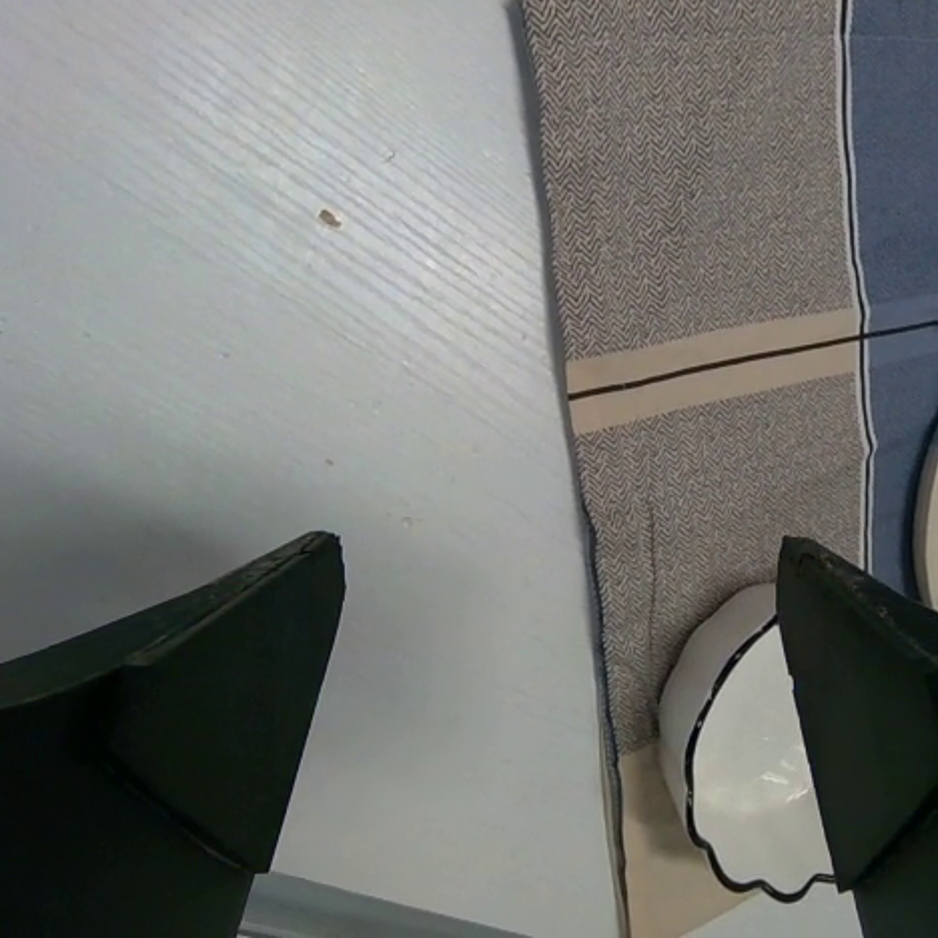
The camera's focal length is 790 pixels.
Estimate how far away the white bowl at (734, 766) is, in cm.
33.8
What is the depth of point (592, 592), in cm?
31.6
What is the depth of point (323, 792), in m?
0.282
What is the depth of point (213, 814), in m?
0.098
